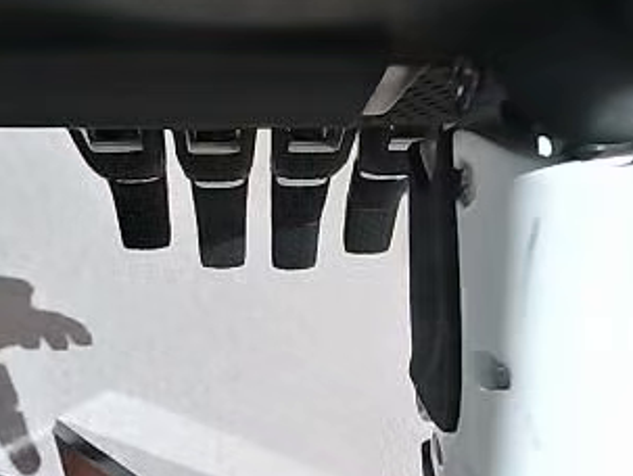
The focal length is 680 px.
Which of the surface at x=385, y=358 and the surface at x=268, y=393 is at the front, depth-wise? Reply in plain English. Pretty sure it's the surface at x=268, y=393.
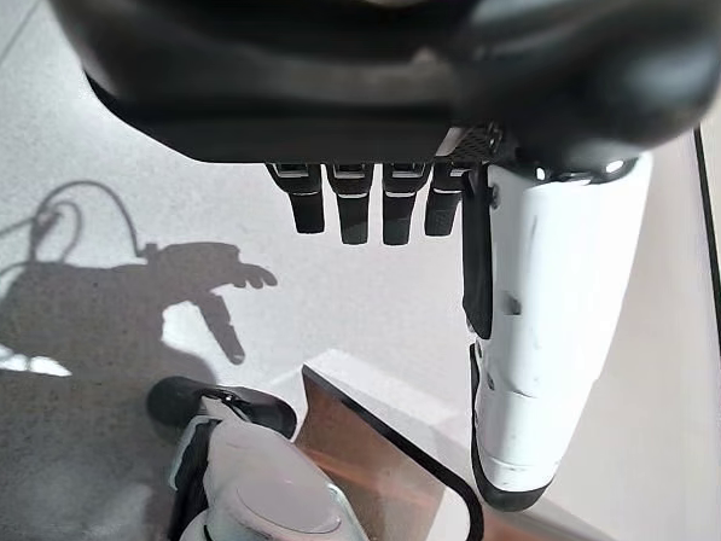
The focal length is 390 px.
Which of the surface at x=52, y=161 and the surface at x=720, y=291 is at the front, depth-wise? Reply in plain English. Pretty sure it's the surface at x=52, y=161.
